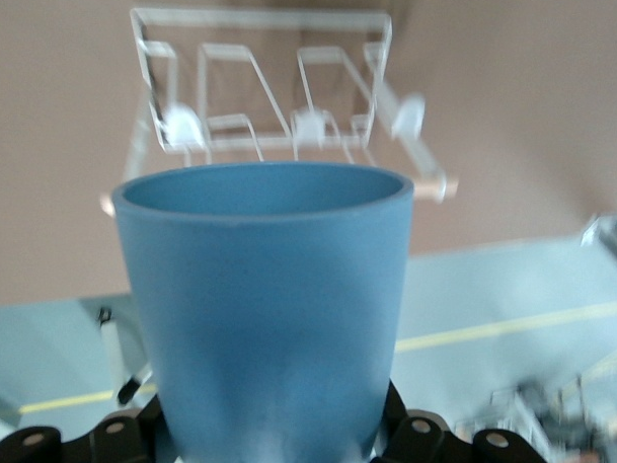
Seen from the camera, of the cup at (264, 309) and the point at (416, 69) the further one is the point at (416, 69).
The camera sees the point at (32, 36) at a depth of 32 cm.
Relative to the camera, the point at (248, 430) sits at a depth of 10 cm.
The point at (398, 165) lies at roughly 51 cm from the camera.
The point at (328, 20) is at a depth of 36 cm.
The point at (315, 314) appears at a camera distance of 9 cm.
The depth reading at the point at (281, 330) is 9 cm.
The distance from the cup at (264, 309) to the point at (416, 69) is 40 cm.
